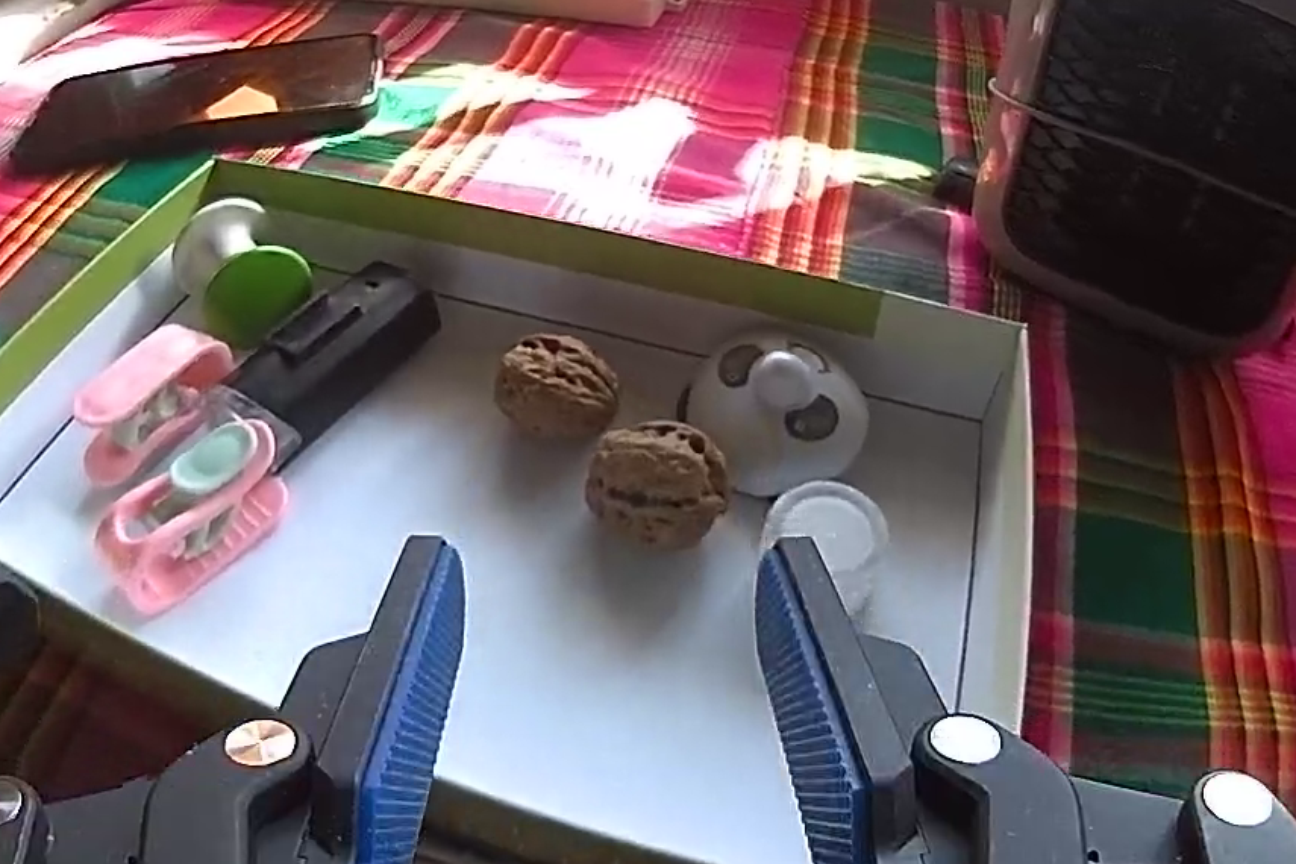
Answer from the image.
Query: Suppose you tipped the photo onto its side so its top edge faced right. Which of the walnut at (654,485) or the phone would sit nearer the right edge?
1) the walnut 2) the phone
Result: 2
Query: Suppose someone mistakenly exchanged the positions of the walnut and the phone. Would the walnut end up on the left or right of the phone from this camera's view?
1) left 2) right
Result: 1
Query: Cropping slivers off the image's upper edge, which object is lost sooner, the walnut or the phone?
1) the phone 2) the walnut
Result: 1
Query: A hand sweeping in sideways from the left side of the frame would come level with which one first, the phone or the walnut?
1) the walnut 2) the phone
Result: 2
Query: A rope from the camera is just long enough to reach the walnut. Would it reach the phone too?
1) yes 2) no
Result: 2
